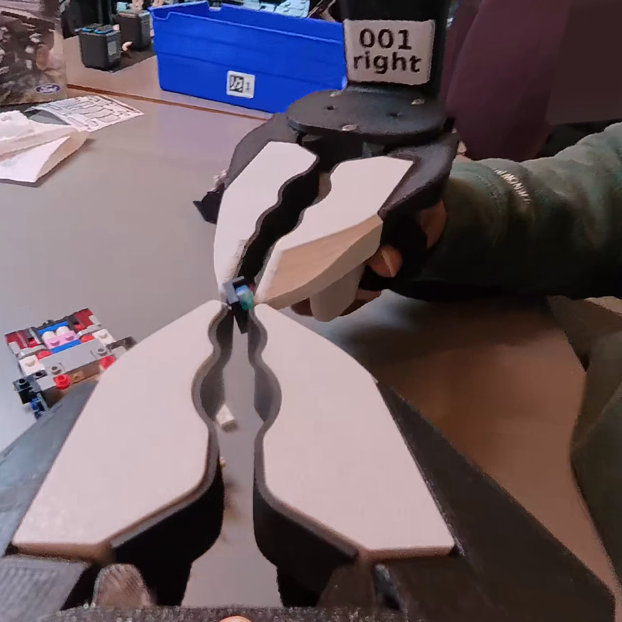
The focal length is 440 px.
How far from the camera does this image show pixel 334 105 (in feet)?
0.73

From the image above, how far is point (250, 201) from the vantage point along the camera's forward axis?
171 mm

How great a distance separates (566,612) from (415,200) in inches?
5.46

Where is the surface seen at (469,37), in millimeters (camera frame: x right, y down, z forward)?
(240, -431, 791)

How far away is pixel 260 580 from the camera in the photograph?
0.18 meters

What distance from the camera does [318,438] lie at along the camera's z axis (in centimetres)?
8.1

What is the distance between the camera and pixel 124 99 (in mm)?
629

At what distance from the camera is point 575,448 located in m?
0.27

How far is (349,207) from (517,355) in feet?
0.73

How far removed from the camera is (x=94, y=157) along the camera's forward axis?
1.516 ft

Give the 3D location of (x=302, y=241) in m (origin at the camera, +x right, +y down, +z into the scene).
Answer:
(-0.005, -0.023, 0.152)

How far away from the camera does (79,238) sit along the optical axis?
0.34 m

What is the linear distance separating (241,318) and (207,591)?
11.6cm

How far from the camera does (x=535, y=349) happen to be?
1.131ft

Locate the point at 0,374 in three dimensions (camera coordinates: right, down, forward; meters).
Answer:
(-0.175, 0.036, 0.223)
